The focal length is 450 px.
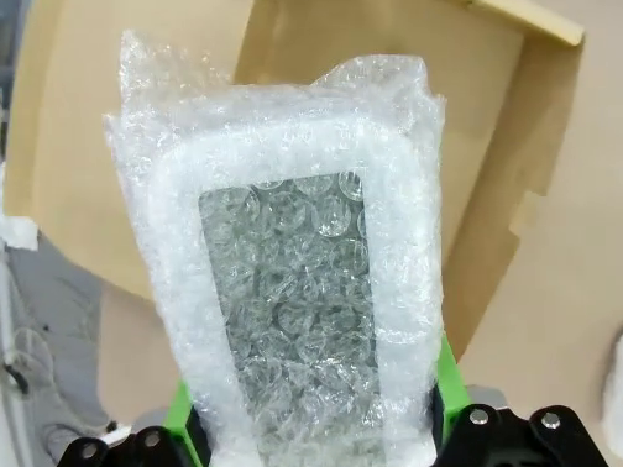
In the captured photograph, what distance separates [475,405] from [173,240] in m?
0.084

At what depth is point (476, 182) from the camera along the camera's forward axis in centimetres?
32.8

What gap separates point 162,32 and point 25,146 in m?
0.156

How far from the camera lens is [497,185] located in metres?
0.297

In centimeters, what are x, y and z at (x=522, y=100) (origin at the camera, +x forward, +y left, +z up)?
(28.2, -14.7, 9.3)

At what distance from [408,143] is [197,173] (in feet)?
0.153

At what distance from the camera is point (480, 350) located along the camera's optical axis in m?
0.382

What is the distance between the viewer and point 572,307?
0.367 m

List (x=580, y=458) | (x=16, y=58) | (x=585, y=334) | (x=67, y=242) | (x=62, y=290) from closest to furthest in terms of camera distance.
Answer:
1. (x=580, y=458)
2. (x=67, y=242)
3. (x=585, y=334)
4. (x=16, y=58)
5. (x=62, y=290)

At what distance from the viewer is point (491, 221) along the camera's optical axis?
0.295m

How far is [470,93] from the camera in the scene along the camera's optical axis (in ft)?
1.006

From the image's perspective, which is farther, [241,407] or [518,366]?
[518,366]

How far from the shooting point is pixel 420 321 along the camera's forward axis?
0.351 ft

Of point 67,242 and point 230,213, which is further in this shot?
point 67,242

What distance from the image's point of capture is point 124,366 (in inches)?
15.68

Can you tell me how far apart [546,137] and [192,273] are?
0.764 ft

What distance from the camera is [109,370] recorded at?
1.315ft

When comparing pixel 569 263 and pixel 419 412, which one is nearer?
pixel 419 412

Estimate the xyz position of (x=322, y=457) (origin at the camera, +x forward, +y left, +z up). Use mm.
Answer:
(121, -3, -66)

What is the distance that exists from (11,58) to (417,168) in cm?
138.1

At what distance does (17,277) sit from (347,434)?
1605mm

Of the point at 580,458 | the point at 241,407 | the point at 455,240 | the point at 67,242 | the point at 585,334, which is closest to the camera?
the point at 580,458

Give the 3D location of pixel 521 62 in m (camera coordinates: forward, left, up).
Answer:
(0.291, -0.155, 0.127)
